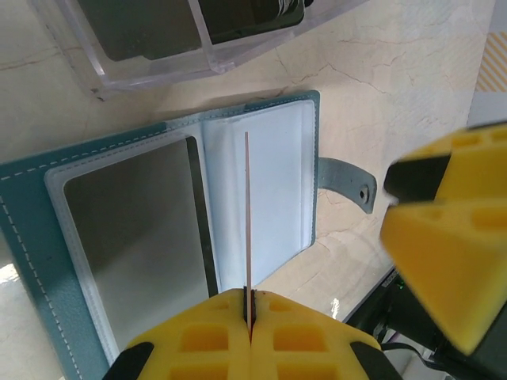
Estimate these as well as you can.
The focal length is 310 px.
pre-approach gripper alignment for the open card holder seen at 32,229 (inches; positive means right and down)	(-2.5, -0.9)
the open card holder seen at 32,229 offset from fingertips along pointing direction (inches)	0.3
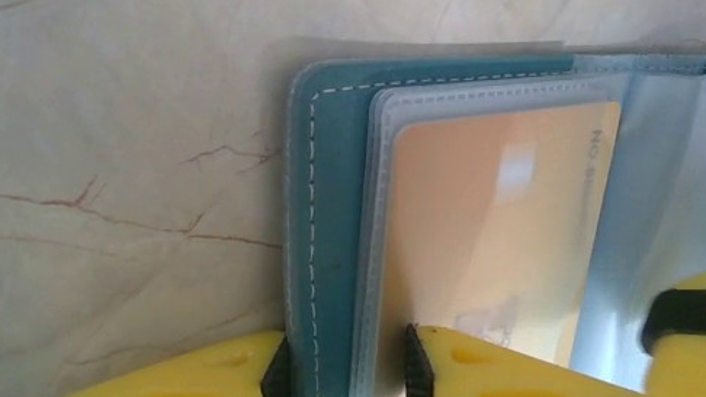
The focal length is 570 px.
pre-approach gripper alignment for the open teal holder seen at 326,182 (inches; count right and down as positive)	(-0.1, -1.3)
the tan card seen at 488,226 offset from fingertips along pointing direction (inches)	0.4
